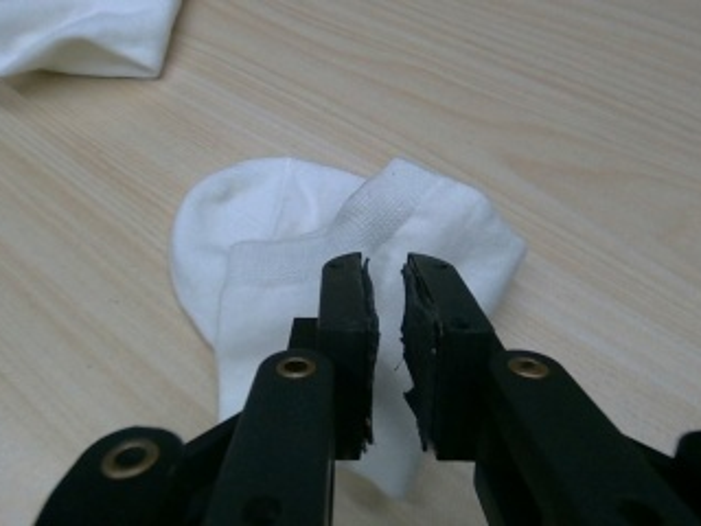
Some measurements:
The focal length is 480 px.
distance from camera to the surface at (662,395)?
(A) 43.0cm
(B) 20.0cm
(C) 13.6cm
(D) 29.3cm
C
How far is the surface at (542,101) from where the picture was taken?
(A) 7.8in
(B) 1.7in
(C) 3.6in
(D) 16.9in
A
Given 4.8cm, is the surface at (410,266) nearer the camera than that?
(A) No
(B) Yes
A
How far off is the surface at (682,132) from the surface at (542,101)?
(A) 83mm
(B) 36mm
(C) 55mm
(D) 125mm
C
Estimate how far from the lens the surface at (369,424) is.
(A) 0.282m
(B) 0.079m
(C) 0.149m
B
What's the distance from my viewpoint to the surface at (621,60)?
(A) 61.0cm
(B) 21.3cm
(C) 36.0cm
B
